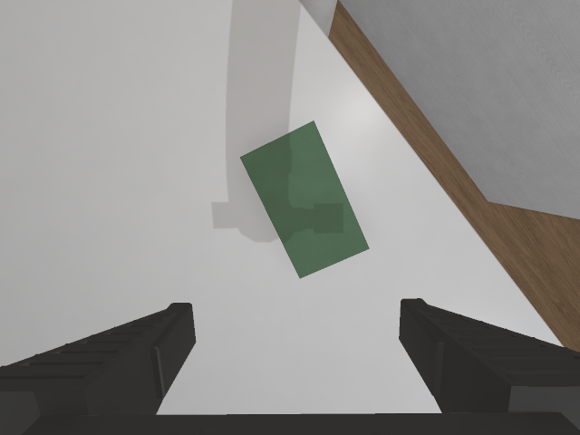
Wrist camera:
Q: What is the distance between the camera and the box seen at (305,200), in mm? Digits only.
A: 359
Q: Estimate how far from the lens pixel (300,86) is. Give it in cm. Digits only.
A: 38.3
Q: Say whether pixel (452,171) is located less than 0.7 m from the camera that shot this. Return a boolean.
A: false
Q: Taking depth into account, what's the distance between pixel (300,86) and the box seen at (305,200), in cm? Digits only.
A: 16.5
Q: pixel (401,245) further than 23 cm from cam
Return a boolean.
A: true
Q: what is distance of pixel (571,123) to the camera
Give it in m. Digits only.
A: 0.561
